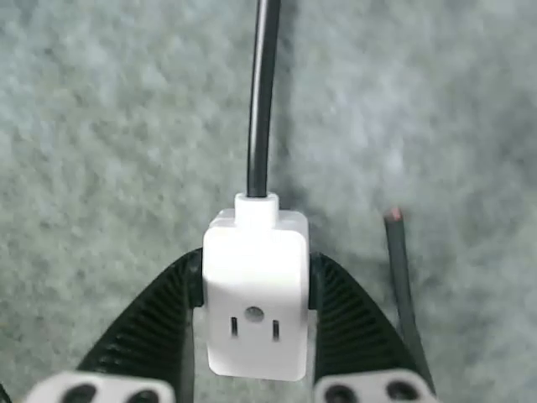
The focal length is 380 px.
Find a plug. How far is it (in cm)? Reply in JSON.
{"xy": [256, 243], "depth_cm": 10.2}
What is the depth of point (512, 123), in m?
0.104
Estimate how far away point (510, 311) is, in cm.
13.3
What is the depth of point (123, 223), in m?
0.128
